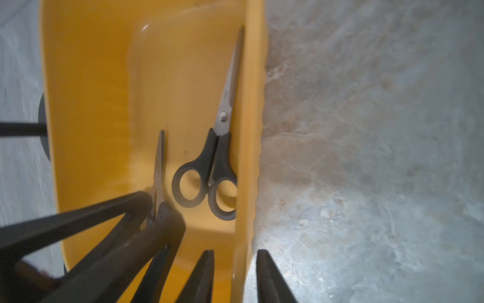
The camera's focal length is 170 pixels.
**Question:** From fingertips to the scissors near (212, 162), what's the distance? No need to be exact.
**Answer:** 80 millimetres.

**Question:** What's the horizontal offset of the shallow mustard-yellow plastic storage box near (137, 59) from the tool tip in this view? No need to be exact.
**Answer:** Left: 106 millimetres.

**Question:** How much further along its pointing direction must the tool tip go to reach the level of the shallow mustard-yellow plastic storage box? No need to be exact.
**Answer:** 144 millimetres.

